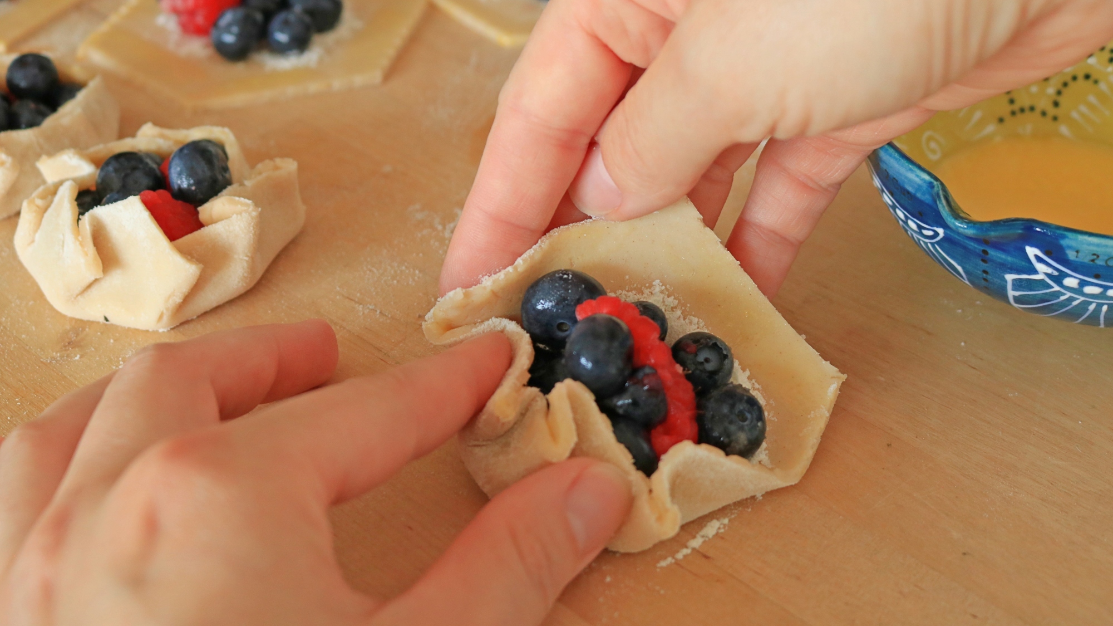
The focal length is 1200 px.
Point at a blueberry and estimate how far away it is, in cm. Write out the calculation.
Location: (556, 304)
Opposite edges: (530, 335), (583, 273)
Size in the image = sqrt((583 - 530)^2 + (335 - 273)^2) = 82 px
True size ≈ 1.6 cm
Distance = focal length * true size / size in the image = 1200 * 1.6 / 82 = 23.4 cm
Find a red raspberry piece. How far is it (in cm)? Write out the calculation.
Location: (660, 363)
Opposite edges: (612, 295), (693, 441)
Size in the image = sqrt((693 - 612)^2 + (441 - 295)^2) = 167 px
True size ≈ 3.2 cm
Distance = focal length * true size / size in the image = 1200 * 3.2 / 167 = 23.0 cm
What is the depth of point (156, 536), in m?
0.172
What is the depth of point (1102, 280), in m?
0.226
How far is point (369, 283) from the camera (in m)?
0.286
